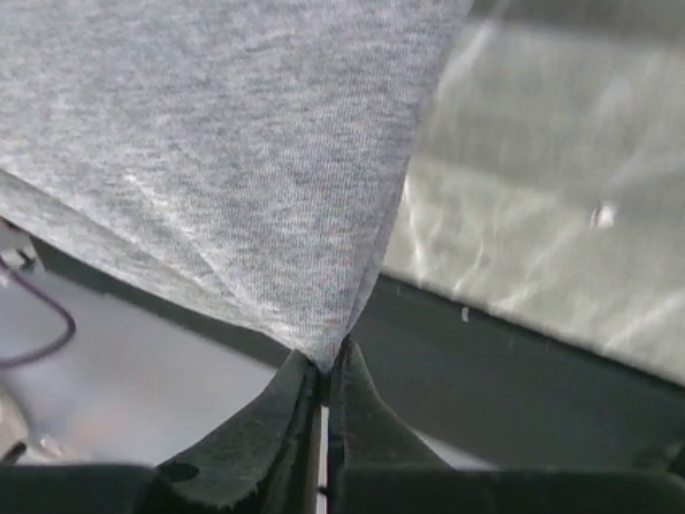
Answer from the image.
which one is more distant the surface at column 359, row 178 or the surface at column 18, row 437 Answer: the surface at column 18, row 437
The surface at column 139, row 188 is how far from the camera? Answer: 17.3 centimeters
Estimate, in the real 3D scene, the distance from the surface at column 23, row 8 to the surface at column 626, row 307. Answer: 25.7 centimeters
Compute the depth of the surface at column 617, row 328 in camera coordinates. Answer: 28.1 centimeters
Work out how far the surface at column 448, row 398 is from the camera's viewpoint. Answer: 36.4 centimeters
